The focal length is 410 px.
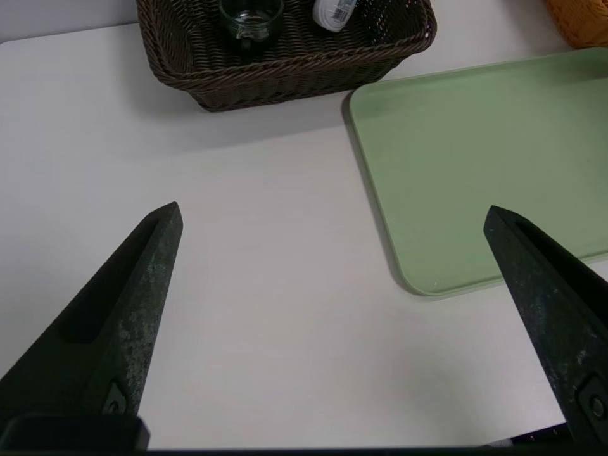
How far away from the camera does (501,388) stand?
0.40 m

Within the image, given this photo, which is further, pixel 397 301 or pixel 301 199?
pixel 301 199

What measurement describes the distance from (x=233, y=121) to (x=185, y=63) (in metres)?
0.09

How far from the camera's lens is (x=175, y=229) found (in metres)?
0.12

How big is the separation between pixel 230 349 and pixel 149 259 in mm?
326

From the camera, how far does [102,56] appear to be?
52.7cm

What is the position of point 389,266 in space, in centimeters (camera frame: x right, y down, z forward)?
(9.2, 4.1, 43.6)

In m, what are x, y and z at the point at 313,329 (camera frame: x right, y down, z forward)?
(0.010, 0.102, 0.409)

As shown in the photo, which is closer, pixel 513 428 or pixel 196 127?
pixel 513 428

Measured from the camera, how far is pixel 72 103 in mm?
498

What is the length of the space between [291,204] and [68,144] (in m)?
0.27

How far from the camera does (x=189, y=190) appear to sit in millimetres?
461

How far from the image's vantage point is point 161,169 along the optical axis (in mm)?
470

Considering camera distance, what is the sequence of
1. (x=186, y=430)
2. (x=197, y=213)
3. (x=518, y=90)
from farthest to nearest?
(x=518, y=90) > (x=197, y=213) > (x=186, y=430)

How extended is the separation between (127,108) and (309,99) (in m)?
0.22

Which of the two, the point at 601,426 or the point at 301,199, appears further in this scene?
the point at 301,199

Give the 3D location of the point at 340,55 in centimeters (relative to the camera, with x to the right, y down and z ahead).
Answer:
(3.7, -17.4, 41.1)

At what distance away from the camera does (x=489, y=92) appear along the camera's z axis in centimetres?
52.2

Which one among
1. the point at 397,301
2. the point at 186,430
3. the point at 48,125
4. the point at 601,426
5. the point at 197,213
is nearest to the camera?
the point at 601,426

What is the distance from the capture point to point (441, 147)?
1.608ft

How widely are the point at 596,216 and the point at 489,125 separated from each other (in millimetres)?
161

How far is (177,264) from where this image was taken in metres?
0.43

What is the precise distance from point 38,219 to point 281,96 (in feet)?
1.00
